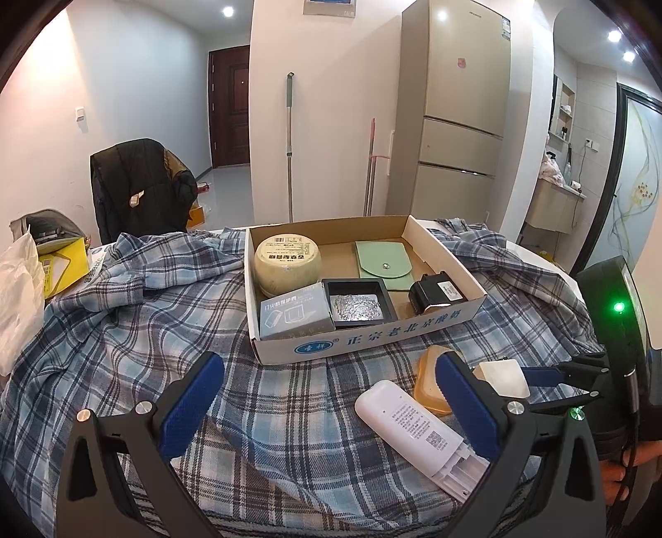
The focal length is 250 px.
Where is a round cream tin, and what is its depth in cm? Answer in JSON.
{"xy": [288, 265], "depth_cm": 24.4}
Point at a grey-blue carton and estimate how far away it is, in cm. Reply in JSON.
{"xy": [296, 315], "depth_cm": 21.6}
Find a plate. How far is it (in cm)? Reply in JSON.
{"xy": [503, 375], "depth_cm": 17.5}
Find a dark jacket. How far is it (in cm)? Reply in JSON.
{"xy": [141, 190], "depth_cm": 101.7}
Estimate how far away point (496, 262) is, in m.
0.30
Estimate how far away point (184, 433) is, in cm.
6.4
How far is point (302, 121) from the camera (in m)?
1.38
